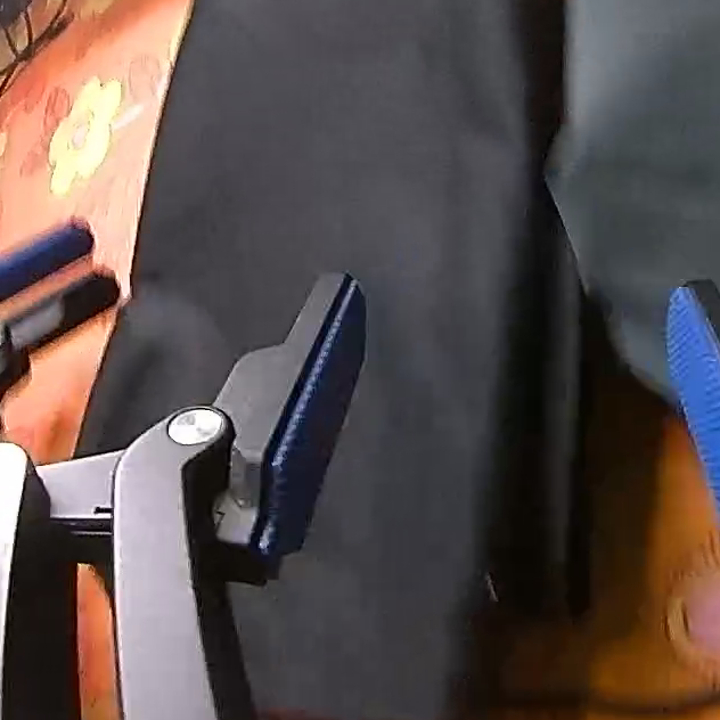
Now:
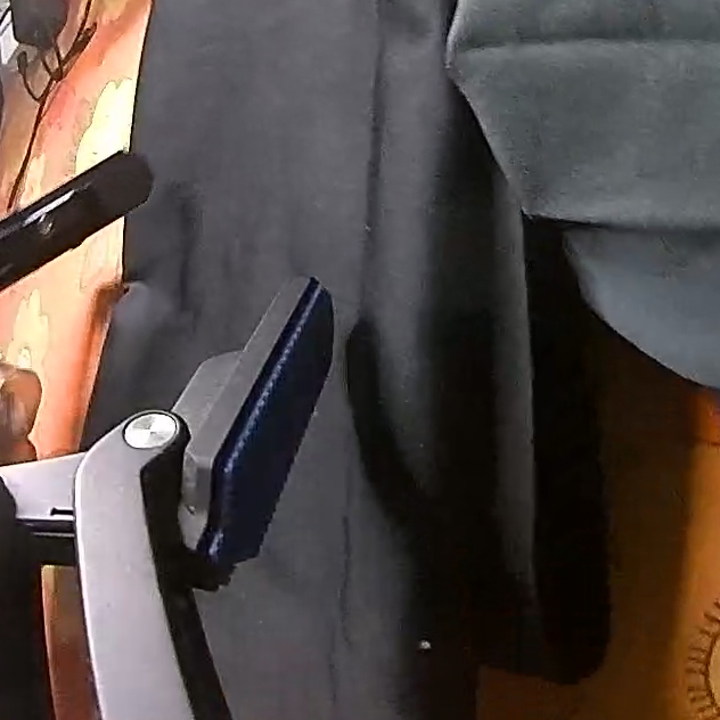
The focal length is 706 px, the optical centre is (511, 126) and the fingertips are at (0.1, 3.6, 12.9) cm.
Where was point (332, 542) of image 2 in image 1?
[366, 510]
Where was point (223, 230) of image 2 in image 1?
[261, 258]
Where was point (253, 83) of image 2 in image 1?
[305, 136]
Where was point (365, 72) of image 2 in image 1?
[432, 153]
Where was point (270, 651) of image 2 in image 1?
[305, 611]
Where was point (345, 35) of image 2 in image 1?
[411, 116]
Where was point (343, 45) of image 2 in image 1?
[408, 123]
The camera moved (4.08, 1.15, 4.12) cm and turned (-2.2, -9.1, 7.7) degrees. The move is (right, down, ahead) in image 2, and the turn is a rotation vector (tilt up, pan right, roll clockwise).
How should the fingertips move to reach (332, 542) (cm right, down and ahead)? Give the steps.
Same point in image 1: (366, 510)
Lens distortion: too large to triangulate
Depth by eye: about 11.7 cm
Right of the camera: about -3.5 cm
Down from the camera: about 8.1 cm
Offset = (right, down, depth) - fingertips = (-3.5, 8.1, 11.7) - (0.1, 3.6, 12.9) = (-3.6, 4.5, -1.2) cm
Between the fingers? no
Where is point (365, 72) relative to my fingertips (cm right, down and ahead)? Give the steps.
Same point in image 1: (432, 153)
Lens distortion: small
With the camera's turn undone = (432, 153) rotated by (2.2, 9.1, -7.7) degrees = (547, 129)
Parallax in x = 547 - 365 = 182 px
Pixels from centre = 547 - 511 = 36 px
Depth = (focal length * move right - pixels from centre * move ahead) / parallax = (706 * 4.08 - 36 * 4.12) / 182 = (2880.48 - 148.32) / 182 = 2732.16 / 182 = 15.0 cm
Right of the camera = (x - centre x) * depth / focal length = (365 - 511) * 15.0 / 706 = -3.1 cm
Down from the camera = (y - centre y) * depth / focal length = (72 - 126) * 15.0 / 706 = -1.1 cm
Offset = (right, down, depth) - fingertips = (-3.1, -1.1, 15.0) - (0.1, 3.6, 12.9) = (-3.2, -4.7, 2.1) cm
Between the fingers? no
